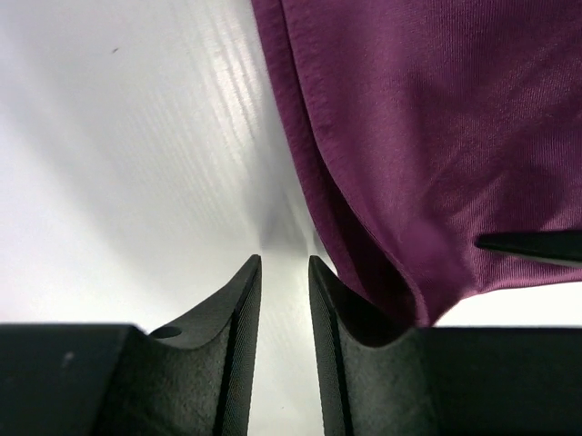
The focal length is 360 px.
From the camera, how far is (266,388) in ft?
0.77

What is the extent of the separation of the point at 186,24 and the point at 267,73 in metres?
0.03

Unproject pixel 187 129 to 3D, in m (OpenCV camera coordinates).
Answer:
(-0.037, -0.033, 0.128)

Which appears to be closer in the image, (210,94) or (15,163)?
(210,94)

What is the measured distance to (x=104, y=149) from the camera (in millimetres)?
136

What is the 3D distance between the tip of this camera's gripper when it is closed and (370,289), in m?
0.04

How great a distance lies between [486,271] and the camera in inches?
5.70

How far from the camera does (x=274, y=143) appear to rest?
12.8 centimetres

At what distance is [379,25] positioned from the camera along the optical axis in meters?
0.10

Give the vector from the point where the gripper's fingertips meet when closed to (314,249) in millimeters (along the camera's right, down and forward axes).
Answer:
(13, -5, 8)

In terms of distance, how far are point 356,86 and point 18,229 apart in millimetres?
165

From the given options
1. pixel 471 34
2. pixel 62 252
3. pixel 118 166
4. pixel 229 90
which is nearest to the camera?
pixel 471 34

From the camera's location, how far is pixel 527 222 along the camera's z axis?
129 mm

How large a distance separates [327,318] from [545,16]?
9.9 cm

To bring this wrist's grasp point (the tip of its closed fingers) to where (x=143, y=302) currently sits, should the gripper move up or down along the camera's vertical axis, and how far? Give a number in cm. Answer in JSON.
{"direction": "down", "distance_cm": 2.6}

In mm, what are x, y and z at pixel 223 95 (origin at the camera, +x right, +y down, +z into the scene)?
(-23, -42, 119)

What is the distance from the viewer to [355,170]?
0.12 meters

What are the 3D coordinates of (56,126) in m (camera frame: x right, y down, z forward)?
(-0.088, -0.035, 0.132)

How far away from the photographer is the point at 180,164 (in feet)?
0.45

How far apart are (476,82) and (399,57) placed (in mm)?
25

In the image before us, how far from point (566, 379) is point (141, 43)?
0.422 feet

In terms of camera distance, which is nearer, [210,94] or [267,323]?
[210,94]

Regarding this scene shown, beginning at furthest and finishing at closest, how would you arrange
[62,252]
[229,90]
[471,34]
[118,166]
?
1. [62,252]
2. [118,166]
3. [229,90]
4. [471,34]

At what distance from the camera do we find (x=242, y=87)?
0.12m

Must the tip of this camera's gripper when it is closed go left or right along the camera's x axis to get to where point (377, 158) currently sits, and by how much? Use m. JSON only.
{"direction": "right", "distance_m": 0.033}

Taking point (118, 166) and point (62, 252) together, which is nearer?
point (118, 166)
